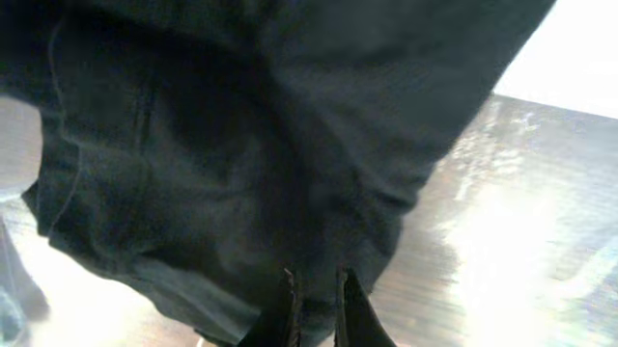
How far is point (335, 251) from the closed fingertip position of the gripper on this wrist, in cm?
4.5

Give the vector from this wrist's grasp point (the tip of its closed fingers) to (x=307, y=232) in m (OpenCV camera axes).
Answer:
(0.001, -0.008, 0.043)

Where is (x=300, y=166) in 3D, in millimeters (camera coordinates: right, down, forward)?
(-2, -3, 134)

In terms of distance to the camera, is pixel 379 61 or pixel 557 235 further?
pixel 557 235

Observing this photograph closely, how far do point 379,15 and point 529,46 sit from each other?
5.7 centimetres

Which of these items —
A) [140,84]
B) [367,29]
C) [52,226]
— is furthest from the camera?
[52,226]

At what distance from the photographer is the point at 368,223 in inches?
5.34

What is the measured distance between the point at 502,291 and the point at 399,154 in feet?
0.298

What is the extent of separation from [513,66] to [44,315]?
302 millimetres

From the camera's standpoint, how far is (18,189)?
0.171 m

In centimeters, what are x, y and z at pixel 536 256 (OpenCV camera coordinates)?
(10.5, 3.9, 14.1)

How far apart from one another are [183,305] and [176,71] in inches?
4.92

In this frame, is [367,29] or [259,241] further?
[259,241]

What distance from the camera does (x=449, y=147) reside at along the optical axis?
0.124 m

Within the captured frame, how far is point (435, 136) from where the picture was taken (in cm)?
12.1

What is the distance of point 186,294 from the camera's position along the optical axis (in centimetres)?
16.6

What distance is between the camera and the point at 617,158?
0.122m

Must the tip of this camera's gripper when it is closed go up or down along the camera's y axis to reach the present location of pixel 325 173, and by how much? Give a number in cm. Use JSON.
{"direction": "up", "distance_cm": 3.5}

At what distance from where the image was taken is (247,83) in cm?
12.8

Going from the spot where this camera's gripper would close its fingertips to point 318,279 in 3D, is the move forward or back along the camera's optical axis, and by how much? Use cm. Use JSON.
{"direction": "forward", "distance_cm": 4.5}

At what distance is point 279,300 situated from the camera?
0.238ft

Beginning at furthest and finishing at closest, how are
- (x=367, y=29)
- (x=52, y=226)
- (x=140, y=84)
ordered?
(x=52, y=226) → (x=140, y=84) → (x=367, y=29)

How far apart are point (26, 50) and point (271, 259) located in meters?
0.140

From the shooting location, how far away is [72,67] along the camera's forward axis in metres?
0.129

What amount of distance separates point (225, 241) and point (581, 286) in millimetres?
166

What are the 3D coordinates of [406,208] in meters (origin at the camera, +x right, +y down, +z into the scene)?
(0.043, 0.016, 0.136)
